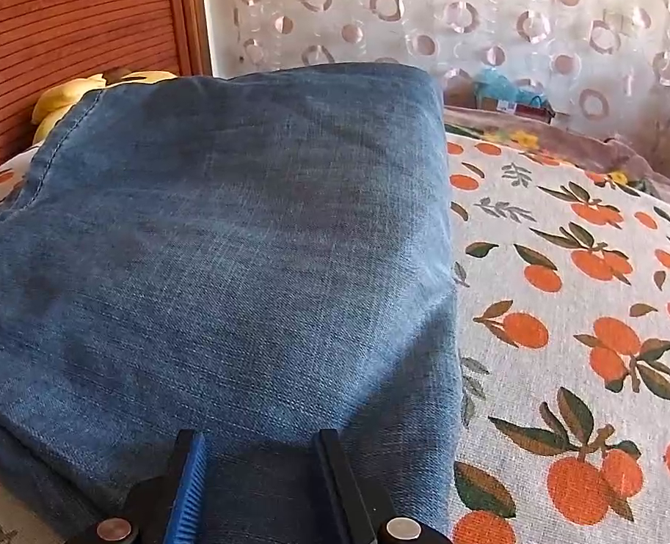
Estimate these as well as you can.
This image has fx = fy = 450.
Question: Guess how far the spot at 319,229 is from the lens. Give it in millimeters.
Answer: 174 millimeters

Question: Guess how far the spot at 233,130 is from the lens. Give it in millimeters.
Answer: 233 millimeters

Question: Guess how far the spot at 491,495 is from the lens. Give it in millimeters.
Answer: 132 millimeters

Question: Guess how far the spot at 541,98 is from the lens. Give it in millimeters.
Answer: 1724 millimeters

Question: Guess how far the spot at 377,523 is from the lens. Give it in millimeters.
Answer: 77 millimeters

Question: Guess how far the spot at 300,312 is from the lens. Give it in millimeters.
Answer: 141 millimeters

